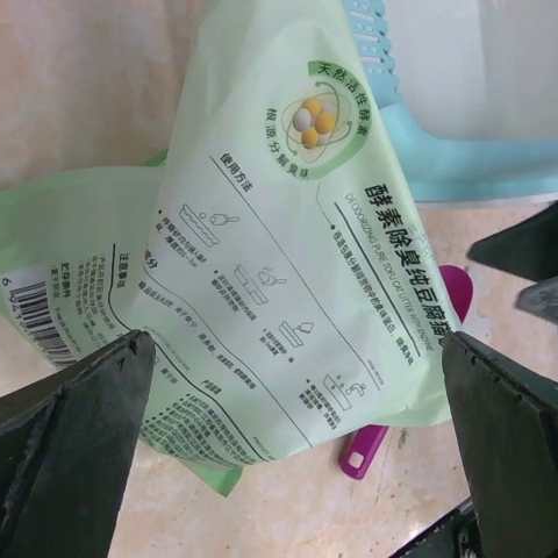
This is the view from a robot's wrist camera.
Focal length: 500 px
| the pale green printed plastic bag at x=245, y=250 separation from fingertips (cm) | 8 |
